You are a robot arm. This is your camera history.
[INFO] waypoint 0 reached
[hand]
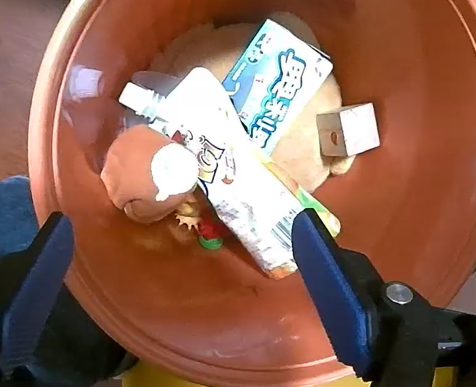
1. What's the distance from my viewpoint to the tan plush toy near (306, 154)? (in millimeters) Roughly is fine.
289
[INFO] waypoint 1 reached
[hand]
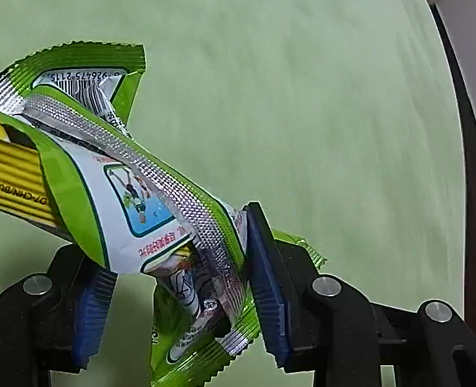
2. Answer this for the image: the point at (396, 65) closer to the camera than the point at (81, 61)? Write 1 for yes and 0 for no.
0
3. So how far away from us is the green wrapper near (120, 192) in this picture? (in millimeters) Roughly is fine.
85
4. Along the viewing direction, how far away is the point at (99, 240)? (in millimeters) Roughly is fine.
81
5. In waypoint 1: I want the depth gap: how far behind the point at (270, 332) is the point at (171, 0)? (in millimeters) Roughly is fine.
228
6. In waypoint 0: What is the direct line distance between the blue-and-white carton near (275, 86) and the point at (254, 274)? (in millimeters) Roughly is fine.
120
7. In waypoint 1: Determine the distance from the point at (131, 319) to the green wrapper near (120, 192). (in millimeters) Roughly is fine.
145
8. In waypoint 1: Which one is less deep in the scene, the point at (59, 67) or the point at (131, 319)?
point at (59, 67)
